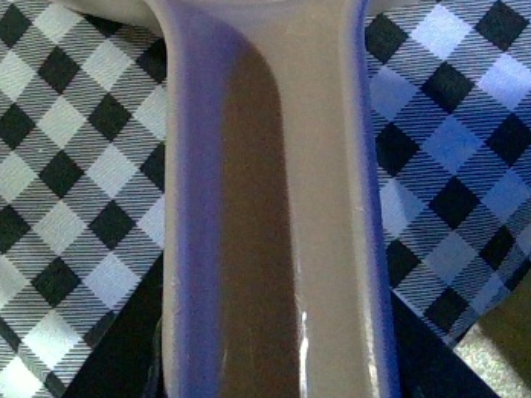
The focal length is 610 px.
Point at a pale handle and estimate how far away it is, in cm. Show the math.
Pixel: (281, 385)
Endpoints: (166, 246), (380, 245)
Span in pixels = √((380 − 166)² + (246 − 245)²) = 214 px
Actual span ≈ 2.7 cm
Distance = focal length × actual span ÷ span in pixels = 610 × 2.7 ÷ 214 = 7.7 cm
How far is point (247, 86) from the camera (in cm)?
9.9
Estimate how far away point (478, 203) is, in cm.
15.1
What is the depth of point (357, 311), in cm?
7.6
